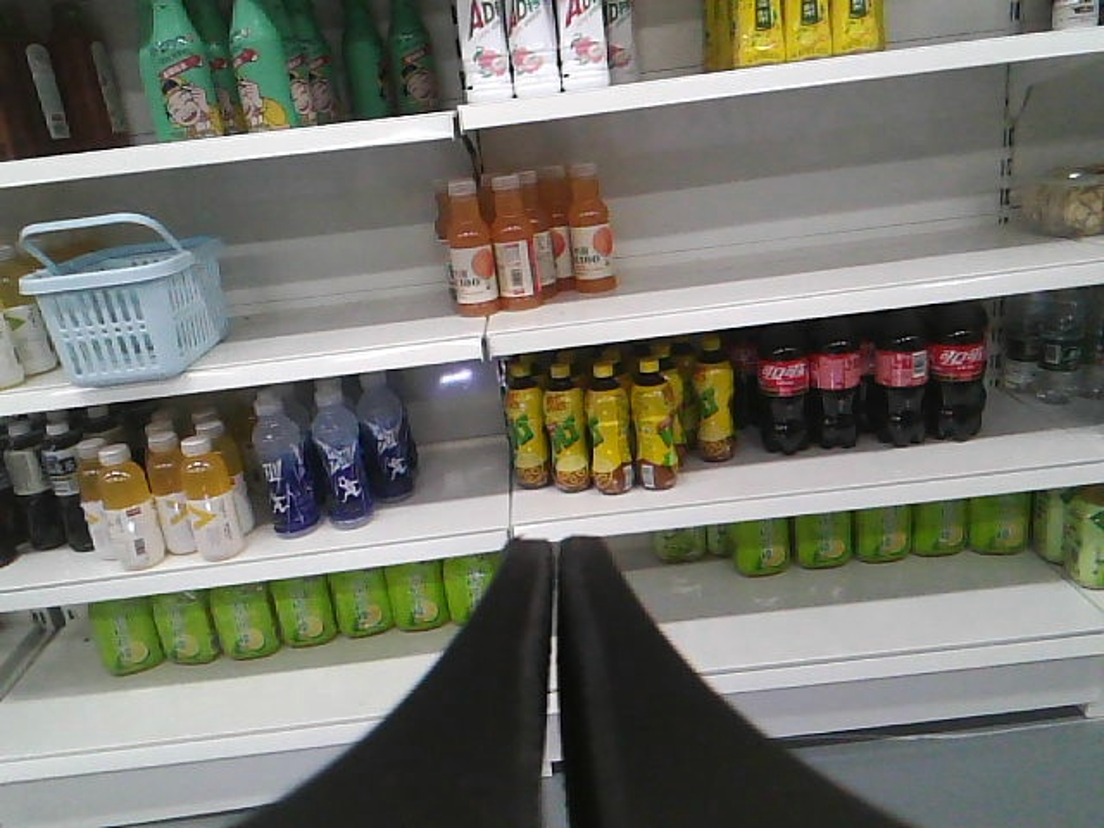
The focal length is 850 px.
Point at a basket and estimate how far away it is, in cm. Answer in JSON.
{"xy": [135, 311], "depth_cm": 109.3}
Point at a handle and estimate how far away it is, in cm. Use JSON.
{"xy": [109, 219], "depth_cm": 107.0}
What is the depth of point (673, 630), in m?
1.38
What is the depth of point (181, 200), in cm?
142.8
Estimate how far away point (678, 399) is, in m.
1.30
